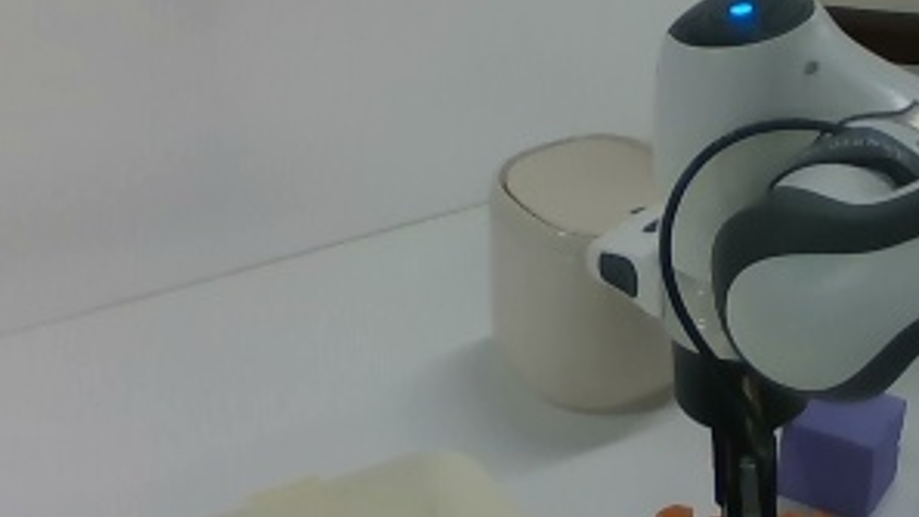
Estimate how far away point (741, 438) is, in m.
0.987
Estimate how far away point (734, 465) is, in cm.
99.5
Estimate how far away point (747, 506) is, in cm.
99.1
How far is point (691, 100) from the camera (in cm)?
87.0
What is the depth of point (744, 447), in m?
0.991
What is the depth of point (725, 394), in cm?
97.1
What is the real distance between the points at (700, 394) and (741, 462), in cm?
4.6
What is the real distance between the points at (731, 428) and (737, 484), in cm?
3.8
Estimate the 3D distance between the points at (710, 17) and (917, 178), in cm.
13.0
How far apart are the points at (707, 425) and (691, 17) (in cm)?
22.6
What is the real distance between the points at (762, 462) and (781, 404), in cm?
3.6
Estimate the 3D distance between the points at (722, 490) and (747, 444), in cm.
5.1
